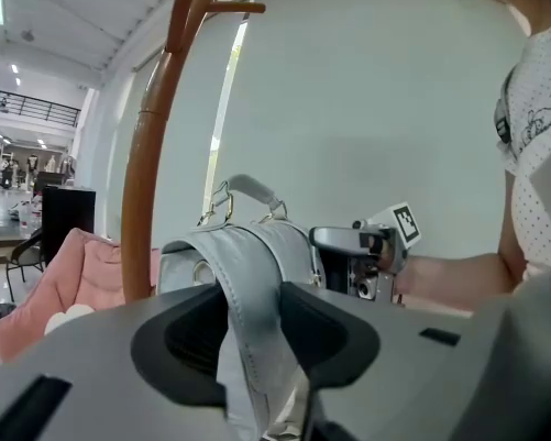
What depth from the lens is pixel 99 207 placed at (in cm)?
124.3

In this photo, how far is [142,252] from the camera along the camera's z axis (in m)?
0.132

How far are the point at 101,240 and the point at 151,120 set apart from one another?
0.931 metres

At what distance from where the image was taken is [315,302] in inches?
3.07

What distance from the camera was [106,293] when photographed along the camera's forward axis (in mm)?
526

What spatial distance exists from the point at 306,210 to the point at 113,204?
1786mm

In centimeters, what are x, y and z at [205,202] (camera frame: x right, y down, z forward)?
(-31.7, -7.7, 70.4)

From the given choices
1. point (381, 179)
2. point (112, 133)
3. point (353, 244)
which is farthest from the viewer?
point (112, 133)

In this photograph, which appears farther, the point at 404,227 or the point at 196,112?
the point at 196,112

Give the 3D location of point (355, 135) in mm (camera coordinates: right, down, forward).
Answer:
(266, -265, 478)

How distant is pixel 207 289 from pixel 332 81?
0.718m

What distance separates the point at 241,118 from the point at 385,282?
72.3cm

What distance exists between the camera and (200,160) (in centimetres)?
70.7

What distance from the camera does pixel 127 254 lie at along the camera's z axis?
12.4cm

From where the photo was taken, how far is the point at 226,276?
0.091 metres

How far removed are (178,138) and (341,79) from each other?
0.853 m

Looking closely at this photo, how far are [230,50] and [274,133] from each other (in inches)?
26.23

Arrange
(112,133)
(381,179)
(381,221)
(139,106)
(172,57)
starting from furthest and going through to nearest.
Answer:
(112,133), (139,106), (381,179), (381,221), (172,57)

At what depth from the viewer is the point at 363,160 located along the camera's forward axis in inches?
18.76

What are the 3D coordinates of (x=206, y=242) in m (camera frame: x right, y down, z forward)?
(-0.042, 0.014, 0.096)

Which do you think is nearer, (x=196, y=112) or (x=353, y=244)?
(x=353, y=244)

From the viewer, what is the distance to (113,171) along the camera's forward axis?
1.183 m

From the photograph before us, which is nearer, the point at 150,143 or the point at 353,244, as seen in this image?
the point at 150,143
